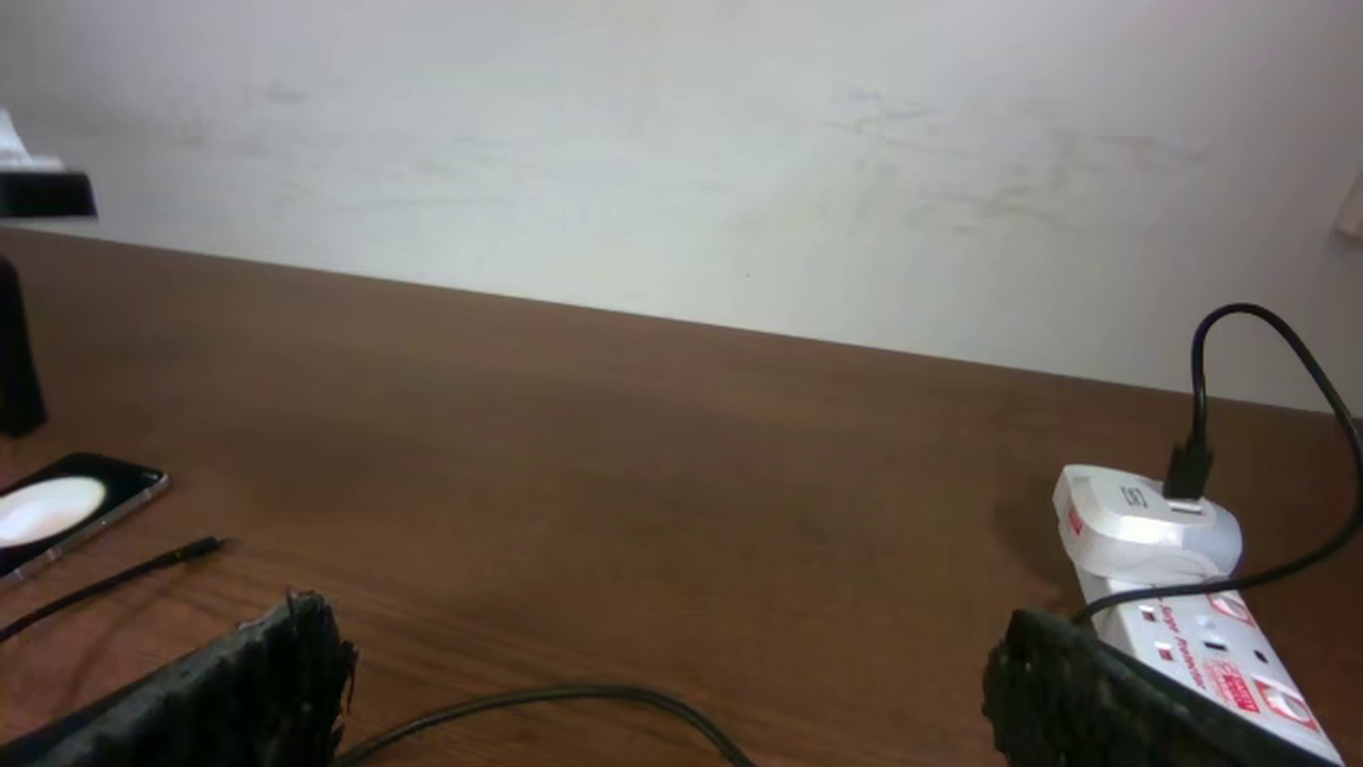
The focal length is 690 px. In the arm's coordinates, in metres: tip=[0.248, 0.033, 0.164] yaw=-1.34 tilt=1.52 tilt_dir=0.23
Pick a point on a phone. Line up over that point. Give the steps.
Phone: at (77, 493)
Going straight down, the gripper lands: below the picture
Gap right in the picture ≈ -0.329 m
Gap up in the picture ≈ 0.242 m
Picture right, in the arm's axes = (cos(yaw), sin(yaw)) = (cos(-1.34), sin(-1.34)) = (0.229, -0.973)
Picture up, in the arm's axes = (-sin(yaw), cos(yaw)) = (0.973, 0.229)
Move = gap right * picture right + gap up * picture up = -0.329 * (0.229, -0.973) + 0.242 * (0.973, 0.229) = (0.160, 0.376) m
New position = tip + move = (0.248, 0.033) + (0.160, 0.376) = (0.408, 0.409) m
Distance to move = sqrt(0.160^2 + 0.376^2) = 0.409 m
Already lined up (within 0.02 m)? 0.409 >= 0.02, so no
